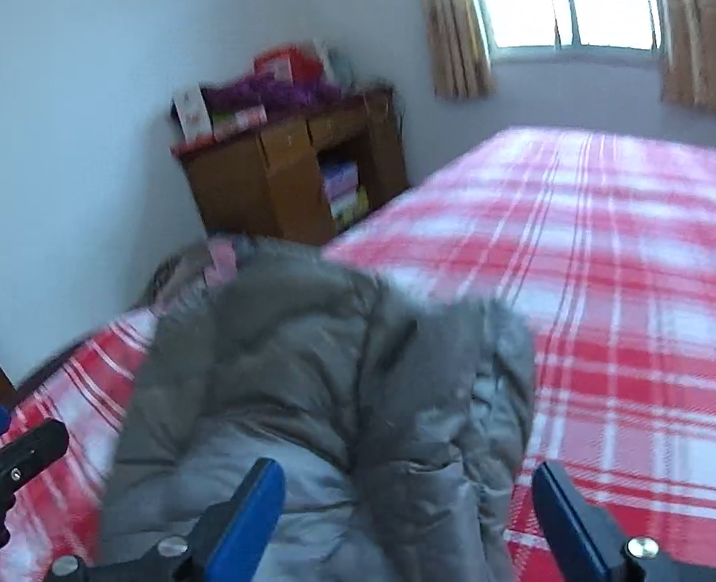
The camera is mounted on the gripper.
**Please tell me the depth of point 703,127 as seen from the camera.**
Point 703,127 has a depth from the camera of 136.7 cm.

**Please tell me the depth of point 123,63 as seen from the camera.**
Point 123,63 has a depth from the camera of 152.6 cm.

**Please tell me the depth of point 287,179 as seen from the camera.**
Point 287,179 has a depth from the camera of 187.8 cm.

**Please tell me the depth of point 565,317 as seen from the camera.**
Point 565,317 has a depth from the camera of 33.6 cm.

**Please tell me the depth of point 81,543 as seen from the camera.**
Point 81,543 has a depth from the camera of 26.6 cm.

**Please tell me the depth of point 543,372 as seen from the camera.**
Point 543,372 has a depth from the camera of 28.4 cm.

